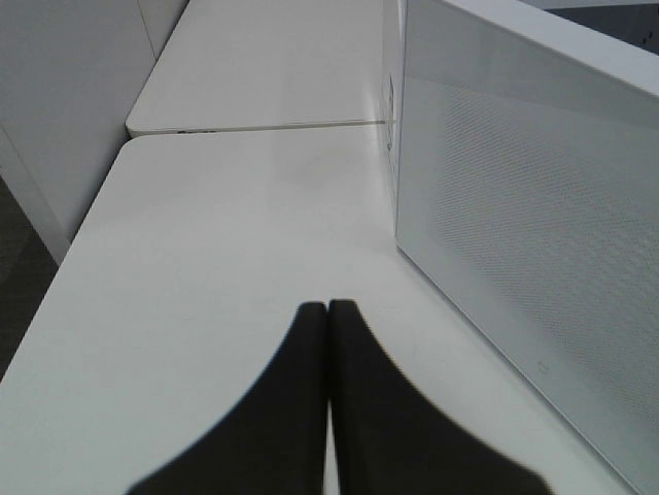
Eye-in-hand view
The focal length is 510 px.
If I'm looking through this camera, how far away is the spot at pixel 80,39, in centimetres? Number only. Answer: 59.9
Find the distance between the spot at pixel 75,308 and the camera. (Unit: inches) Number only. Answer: 19.0
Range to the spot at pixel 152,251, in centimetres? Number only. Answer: 53.3
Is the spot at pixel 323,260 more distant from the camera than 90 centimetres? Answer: no
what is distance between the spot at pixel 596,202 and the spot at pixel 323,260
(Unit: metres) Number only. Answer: 0.281
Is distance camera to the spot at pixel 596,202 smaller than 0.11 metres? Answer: no
